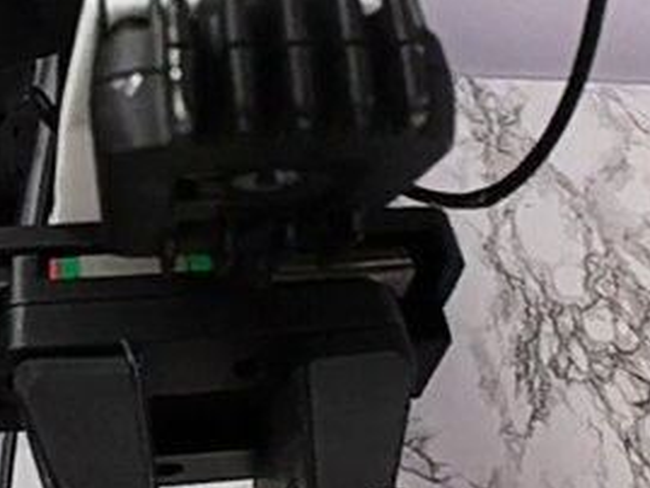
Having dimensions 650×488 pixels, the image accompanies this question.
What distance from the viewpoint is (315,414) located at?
132 mm

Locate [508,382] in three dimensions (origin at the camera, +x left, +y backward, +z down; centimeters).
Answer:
(-11.2, -49.7, 8.5)

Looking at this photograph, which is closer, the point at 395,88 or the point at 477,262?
the point at 395,88

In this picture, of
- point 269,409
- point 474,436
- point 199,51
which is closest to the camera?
point 199,51

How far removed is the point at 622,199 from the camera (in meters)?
0.636

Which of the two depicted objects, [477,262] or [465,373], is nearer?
[465,373]

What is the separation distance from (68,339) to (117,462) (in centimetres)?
2.1

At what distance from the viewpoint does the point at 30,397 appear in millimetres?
122

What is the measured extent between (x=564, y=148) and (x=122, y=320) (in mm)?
598

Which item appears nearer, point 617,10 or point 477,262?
point 477,262

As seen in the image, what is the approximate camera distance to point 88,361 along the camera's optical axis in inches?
4.95

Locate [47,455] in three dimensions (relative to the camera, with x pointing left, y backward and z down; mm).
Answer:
(42, -120, 33)

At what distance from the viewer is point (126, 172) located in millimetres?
77

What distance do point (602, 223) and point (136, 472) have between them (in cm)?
54.9

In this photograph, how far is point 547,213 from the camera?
2.012ft

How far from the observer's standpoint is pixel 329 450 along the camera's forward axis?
0.130 meters

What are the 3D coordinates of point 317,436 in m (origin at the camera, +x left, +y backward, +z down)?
(0.001, -0.131, 0.031)

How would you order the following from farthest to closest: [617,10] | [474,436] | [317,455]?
[617,10], [474,436], [317,455]

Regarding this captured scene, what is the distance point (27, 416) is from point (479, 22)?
0.715 metres

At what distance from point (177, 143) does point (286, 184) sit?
18mm

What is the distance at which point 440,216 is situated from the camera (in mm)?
161

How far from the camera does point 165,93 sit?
0.227 ft
